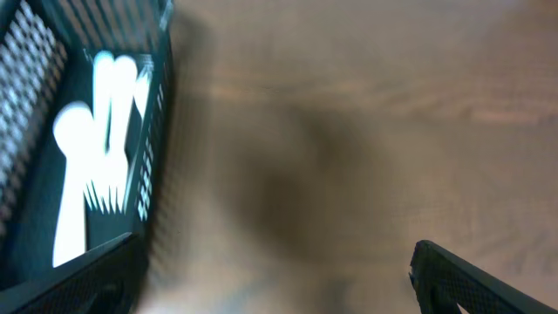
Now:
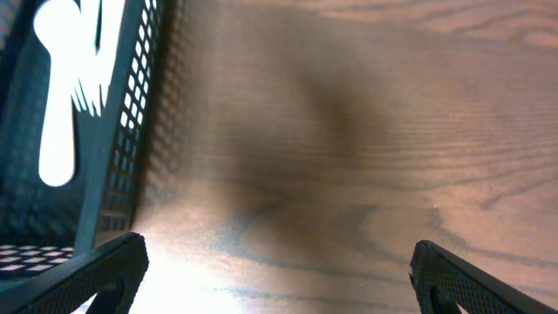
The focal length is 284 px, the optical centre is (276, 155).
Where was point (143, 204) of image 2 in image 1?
[147, 289]
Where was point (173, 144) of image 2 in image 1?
[173, 230]
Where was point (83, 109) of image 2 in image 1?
[94, 207]
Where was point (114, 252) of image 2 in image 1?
on the gripper
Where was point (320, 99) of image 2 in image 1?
[300, 182]
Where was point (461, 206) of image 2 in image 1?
hidden
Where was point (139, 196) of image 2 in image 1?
[143, 282]
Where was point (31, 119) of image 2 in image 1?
[48, 217]
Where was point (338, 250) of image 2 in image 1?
out of view
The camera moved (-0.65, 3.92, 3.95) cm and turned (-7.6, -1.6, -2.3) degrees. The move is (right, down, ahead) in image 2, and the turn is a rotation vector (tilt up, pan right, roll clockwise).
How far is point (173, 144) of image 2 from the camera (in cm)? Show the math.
In image 1: (173, 230)
Lens distortion: small
With the camera's turn undone = (173, 230) rotated by (7.6, 1.6, 2.3) degrees = (182, 186)
Parallax in y = 186 - 144 = 42 px
Pixels from centre = 186 - 155 = 31 px
Depth = (focal length · move down - pixels from centre · move ahead) / parallax = (284 · 3.92 - 31 · 3.95) / 42 = (1113.28 - 122.45) / 42 = 990.83 / 42 = 23.6 cm
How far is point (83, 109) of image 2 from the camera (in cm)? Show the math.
In image 1: (94, 207)
Lens distortion: small
With the camera's turn undone = (94, 207) rotated by (7.6, 1.6, 2.3) degrees = (106, 161)
Parallax in y = 161 - 109 = 52 px
Pixels from centre = 161 - 155 = 6 px
Depth = (focal length · move down - pixels from centre · move ahead) / parallax = (284 · 3.92 - 6 · 3.95) / 52 = (1113.28 - 23.7) / 52 = 1089.58 / 52 = 21.0 cm
